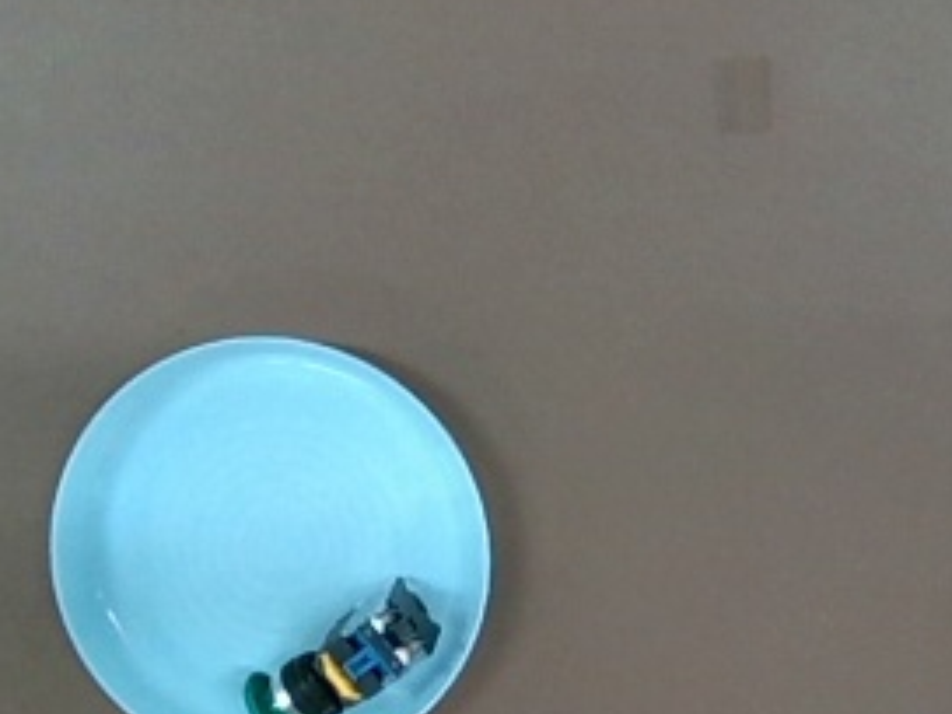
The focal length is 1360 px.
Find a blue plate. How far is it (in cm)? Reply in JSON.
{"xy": [250, 495], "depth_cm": 57.4}
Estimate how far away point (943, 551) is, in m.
0.571
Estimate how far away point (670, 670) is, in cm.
58.1
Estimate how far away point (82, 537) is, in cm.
57.2
